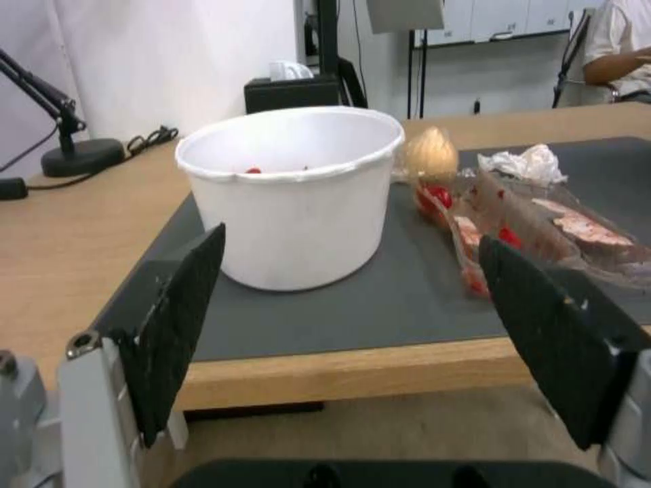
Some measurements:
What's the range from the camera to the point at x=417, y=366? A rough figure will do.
It's 24 cm away.
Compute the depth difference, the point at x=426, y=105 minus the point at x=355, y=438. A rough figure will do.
My estimate is 182 cm.
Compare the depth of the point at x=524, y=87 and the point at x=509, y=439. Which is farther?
Probably the point at x=524, y=87.
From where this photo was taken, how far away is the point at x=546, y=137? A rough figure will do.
62 cm or so.
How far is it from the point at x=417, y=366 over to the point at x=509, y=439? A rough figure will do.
It's about 108 cm.
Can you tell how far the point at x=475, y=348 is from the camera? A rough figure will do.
Roughly 24 cm from the viewpoint.
